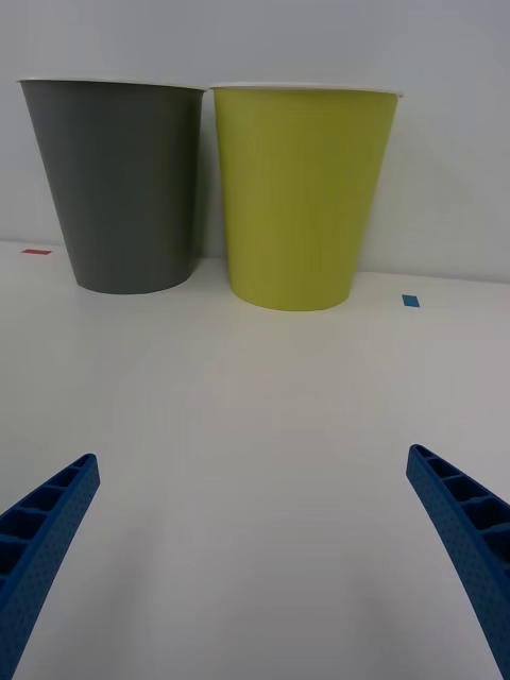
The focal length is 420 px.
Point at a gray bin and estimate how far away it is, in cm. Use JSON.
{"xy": [122, 181], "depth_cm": 45.0}
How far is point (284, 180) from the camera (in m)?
0.417
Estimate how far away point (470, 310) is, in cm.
51.5
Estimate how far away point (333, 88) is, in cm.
36.7
